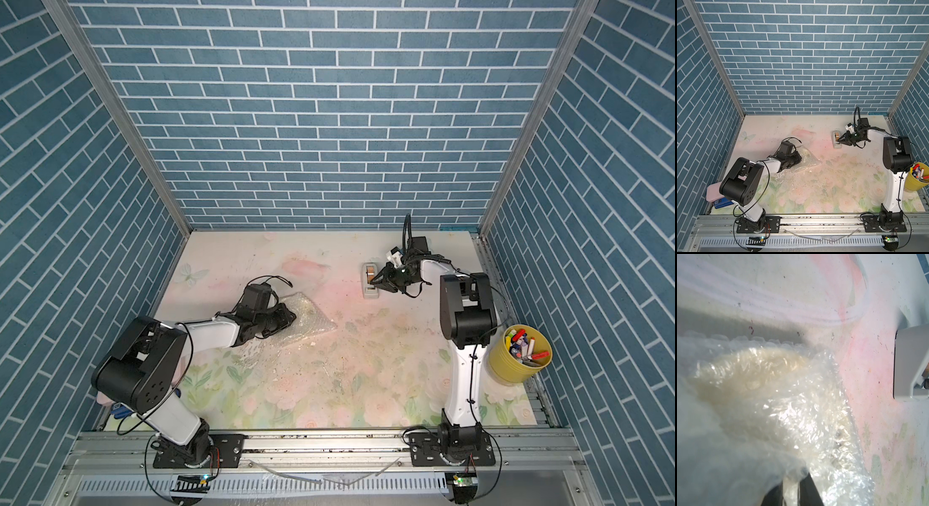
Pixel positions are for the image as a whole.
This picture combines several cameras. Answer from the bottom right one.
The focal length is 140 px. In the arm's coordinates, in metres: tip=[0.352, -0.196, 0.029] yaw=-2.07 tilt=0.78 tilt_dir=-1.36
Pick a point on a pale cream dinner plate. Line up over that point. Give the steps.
Pale cream dinner plate: at (751, 372)
Spot straight below the gripper: (779, 455)
Error right in the picture: about -0.023 m
Error up in the picture: about 0.058 m
Picture right, in the arm's axes = (cos(yaw), sin(yaw)) = (cos(-2.07), sin(-2.07)) = (-0.479, -0.878)
Picture up, in the arm's axes = (-sin(yaw), cos(yaw)) = (0.878, -0.479)
Move = error right * picture right + error up * picture up = -0.023 * (-0.479, -0.878) + 0.058 * (0.878, -0.479) = (0.062, -0.008) m
New position = tip + move = (0.352, -0.196) + (0.062, -0.008) = (0.414, -0.204) m
Distance to move = sqrt(0.062^2 + (-0.008)^2) = 0.063 m
Already lined up (within 0.02 m)? 0.063 >= 0.02, so no
